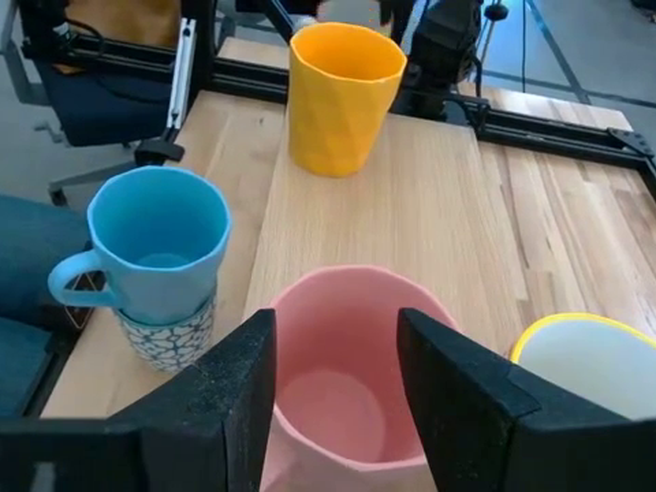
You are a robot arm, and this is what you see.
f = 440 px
What's the range from the camera to the pink mug at (325, 320) (mm)? Digits only.
222
The yellow-dotted white mug at (584, 350) or the patterned mug at (171, 343), farther from camera?
patterned mug
Taking depth into account, what's the distance between the yellow-dotted white mug at (584, 350) and the blue mug at (159, 212) (mm)? Digits only.
273
